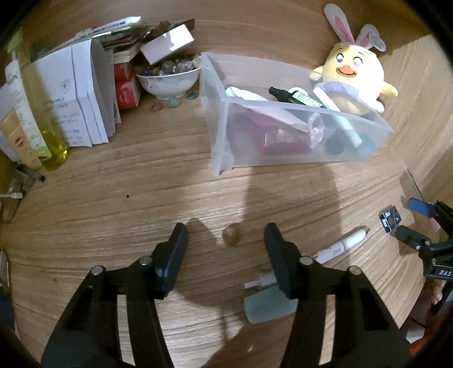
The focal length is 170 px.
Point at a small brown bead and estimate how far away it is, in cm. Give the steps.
Location: (231, 233)
Edge pixels: (231, 223), (231, 246)
Size in the image = 246 − 223 = 23 px
True size ≈ 1.8 cm
Depth = focal length × true size / size in the image = 170 × 1.8 / 23 = 13.3 cm
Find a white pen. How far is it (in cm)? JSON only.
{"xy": [344, 243], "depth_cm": 12.0}
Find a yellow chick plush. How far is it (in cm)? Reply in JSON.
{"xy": [351, 81], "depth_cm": 23.5}
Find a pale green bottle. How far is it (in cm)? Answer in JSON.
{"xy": [269, 306], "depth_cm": 8.8}
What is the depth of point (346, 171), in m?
0.192
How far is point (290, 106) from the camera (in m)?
0.114
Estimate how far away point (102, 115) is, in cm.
14.7
